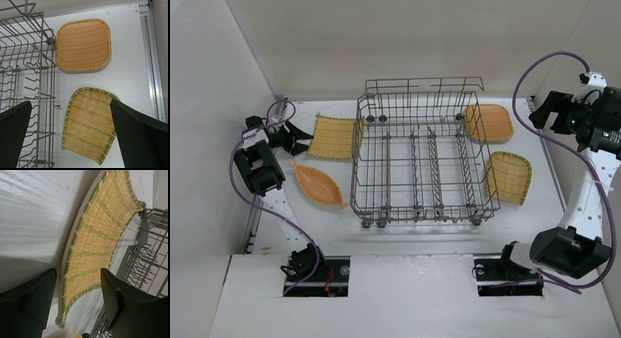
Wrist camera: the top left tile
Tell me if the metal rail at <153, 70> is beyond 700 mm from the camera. no
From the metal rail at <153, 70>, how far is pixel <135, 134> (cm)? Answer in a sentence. The Euclidean distance from the metal rail at <153, 70> to pixel <135, 134> measures 44.2 cm.
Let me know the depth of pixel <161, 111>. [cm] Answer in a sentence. Pixel <161, 111> sits 44.9 cm from the camera.
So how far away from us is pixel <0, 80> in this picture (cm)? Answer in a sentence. The distance from the camera to pixel <0, 80> is 53.4 cm.
